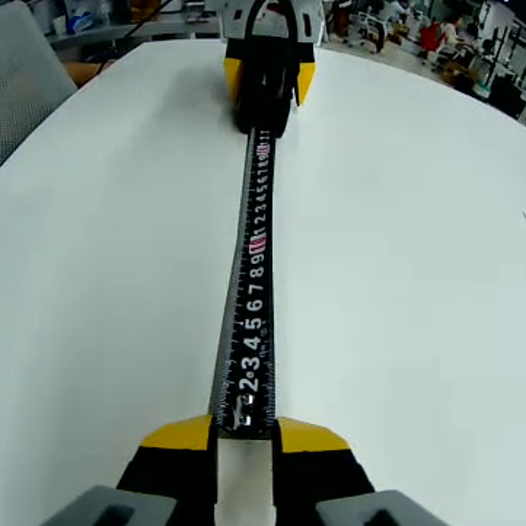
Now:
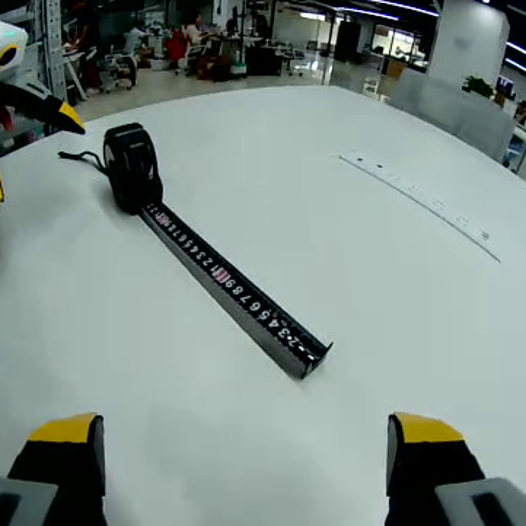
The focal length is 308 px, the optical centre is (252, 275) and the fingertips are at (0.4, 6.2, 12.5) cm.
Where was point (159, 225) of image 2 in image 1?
[254, 154]
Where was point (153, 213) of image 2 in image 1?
[260, 140]
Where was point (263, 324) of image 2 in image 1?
[239, 332]
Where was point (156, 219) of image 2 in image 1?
[257, 147]
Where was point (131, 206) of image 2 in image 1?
[243, 122]
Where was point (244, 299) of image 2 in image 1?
[252, 288]
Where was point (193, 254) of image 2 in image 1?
[255, 202]
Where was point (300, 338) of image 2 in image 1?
[259, 388]
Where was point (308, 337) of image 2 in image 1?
[266, 394]
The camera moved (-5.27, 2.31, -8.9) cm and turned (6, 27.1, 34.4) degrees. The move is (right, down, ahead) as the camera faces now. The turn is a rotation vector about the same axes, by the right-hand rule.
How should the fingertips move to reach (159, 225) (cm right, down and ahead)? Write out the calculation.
Same point in image 1: (254, 154)
Lens distortion: small
With the camera's turn undone = (254, 154) rotated by (-6, -27.1, -34.4) degrees = (36, 241)
Parallax in x = 36 - 159 = -123 px
Pixels from centre = 36 - 252 = -216 px
Depth = (focal length * move right - pixels from centre * move ahead) / parallax = (308 * (-5.27) - (-216) * (-8.9)) / (-123) = (-1623.16 - 1922.4) / (-123) = -3545.56 / (-123) = 28.8 cm
Right of the camera ~ -9.0 cm
Down from the camera ~ -4.9 cm
Offset = (right, down, depth) - fingertips = (-9.0, -4.9, 28.8) - (0.4, 6.2, 12.5) = (-9.4, -11.1, 16.3) cm
Between the fingers? no
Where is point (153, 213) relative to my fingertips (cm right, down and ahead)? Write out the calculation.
Same point in image 1: (260, 140)
Lens distortion: small
With the camera's turn undone = (260, 140) rotated by (-6, -27.1, -34.4) degrees = (33, 225)
Parallax in x = 33 - 153 = -120 px
Pixels from centre = 33 - 252 = -219 px
Depth = (focal length * move right - pixels from centre * move ahead) / parallax = (308 * (-5.27) - (-219) * (-8.9)) / (-120) = (-1623.16 - 1949.1) / (-120) = -3572.26 / (-120) = 29.8 cm
Right of the camera ~ -10.0 cm
Down from the camera ~ -6.4 cm
Offset = (right, down, depth) - fingertips = (-10.0, -6.4, 29.8) - (0.4, 6.2, 12.5) = (-10.4, -12.6, 17.3) cm
Between the fingers? no
